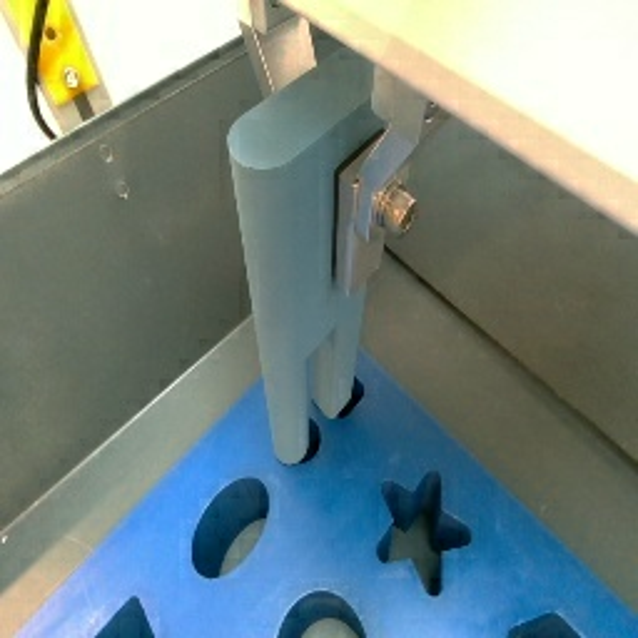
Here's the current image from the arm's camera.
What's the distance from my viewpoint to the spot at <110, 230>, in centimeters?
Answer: About 26.1 cm
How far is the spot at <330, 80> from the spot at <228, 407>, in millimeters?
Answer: About 218 mm
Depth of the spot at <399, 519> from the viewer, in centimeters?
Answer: About 22.7 cm
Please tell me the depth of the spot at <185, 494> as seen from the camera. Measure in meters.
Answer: About 0.216 m
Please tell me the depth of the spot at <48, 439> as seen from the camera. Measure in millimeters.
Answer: About 272 mm
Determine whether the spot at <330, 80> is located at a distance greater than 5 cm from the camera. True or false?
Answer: True
